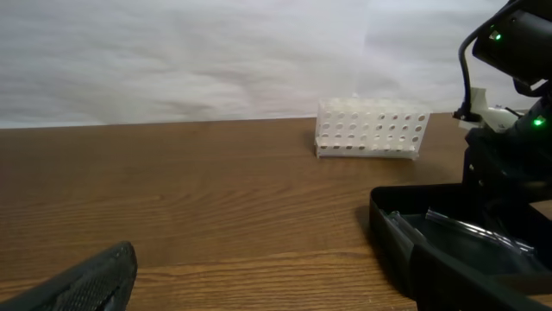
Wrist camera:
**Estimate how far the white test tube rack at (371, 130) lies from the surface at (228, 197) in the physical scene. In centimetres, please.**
26.9cm

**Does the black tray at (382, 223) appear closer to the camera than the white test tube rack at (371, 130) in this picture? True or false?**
True

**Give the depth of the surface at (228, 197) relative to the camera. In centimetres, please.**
40.0cm

